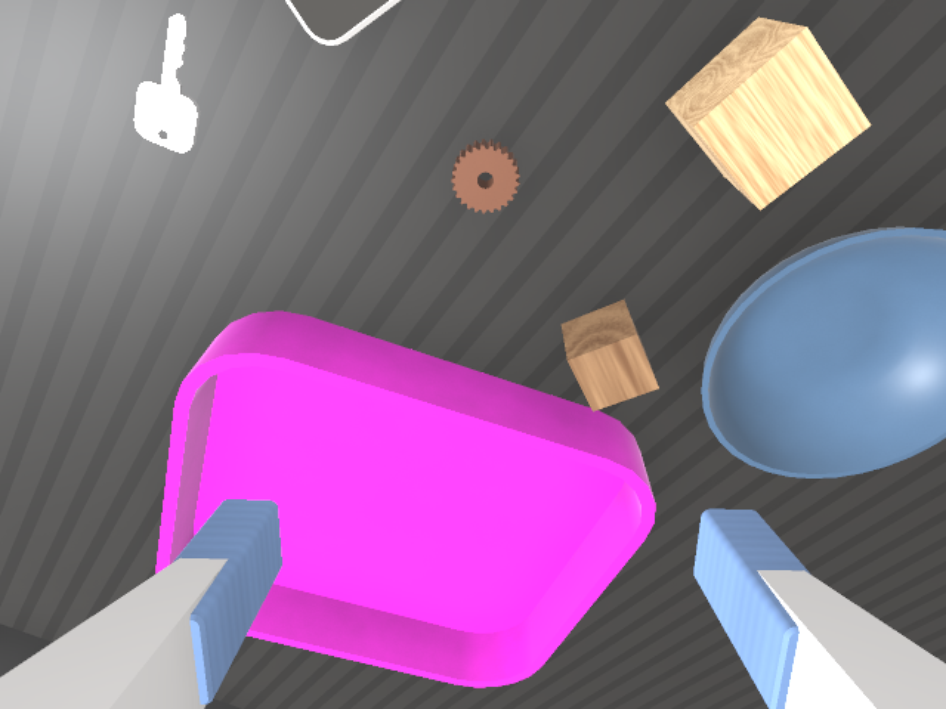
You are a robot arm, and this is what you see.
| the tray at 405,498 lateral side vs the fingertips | Left |
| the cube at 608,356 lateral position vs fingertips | 5.7 centimeters to the right |
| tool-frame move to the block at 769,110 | 9.7 centimeters to the right, 8.7 centimeters up, 12.2 centimeters forward |
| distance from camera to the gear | 24.6 centimeters |
